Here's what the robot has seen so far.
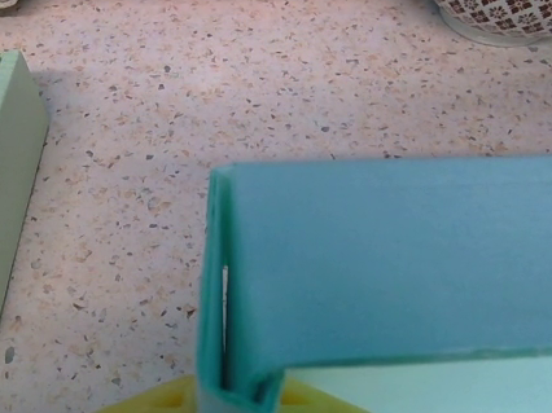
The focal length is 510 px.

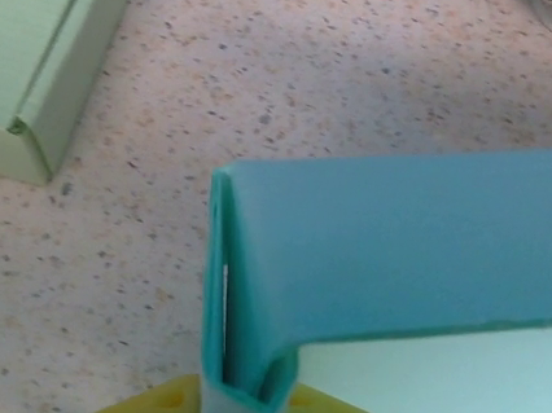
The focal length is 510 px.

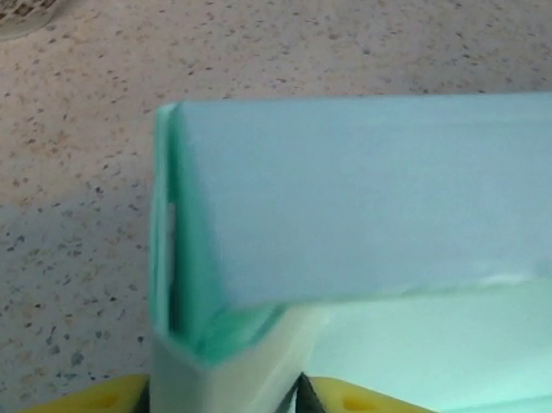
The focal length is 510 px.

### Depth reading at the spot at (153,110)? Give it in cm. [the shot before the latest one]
The spot at (153,110) has a depth from the camera of 20.4 cm.

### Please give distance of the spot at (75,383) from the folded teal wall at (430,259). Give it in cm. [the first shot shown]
Between the spot at (75,383) and the folded teal wall at (430,259), the distance is 13.3 cm.

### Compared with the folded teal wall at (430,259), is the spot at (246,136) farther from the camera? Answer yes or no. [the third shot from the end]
Yes.

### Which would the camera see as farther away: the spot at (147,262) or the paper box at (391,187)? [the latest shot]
Of the spot at (147,262) and the paper box at (391,187), the camera is farther from the spot at (147,262).

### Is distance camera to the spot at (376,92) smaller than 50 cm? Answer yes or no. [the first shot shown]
Yes.

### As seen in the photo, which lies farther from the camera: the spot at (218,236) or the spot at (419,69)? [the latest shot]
As for the spot at (218,236) and the spot at (419,69), the farther away is the spot at (419,69).

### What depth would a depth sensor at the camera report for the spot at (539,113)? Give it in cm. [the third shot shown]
The spot at (539,113) lies at roughly 8.2 cm from the camera.

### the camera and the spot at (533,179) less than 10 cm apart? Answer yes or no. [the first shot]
Yes.

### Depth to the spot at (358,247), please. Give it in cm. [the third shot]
Relative to the camera, the spot at (358,247) sits at a depth of 6.2 cm.

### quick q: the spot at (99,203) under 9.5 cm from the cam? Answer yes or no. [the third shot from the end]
No.

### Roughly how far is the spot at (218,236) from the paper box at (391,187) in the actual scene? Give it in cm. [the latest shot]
Measured point to point, the spot at (218,236) and the paper box at (391,187) are 2.4 cm apart.

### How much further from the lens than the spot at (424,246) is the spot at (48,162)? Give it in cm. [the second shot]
From the camera, the spot at (48,162) is more distant than the spot at (424,246) by 11.0 cm.

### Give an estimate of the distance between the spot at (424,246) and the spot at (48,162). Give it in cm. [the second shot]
The estimated distance from the spot at (48,162) to the spot at (424,246) is 14.9 cm.

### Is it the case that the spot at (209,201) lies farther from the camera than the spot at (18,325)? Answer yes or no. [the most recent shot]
No.

